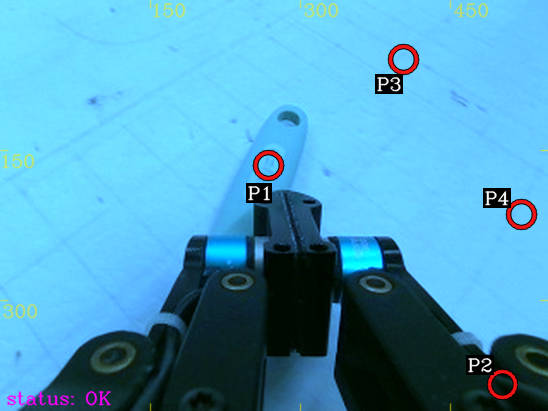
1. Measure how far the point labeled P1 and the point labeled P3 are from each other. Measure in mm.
101 millimetres
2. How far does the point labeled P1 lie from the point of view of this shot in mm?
110 millimetres
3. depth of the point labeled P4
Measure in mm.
134 millimetres
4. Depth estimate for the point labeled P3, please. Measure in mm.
171 millimetres
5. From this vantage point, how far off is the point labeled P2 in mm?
53 millimetres
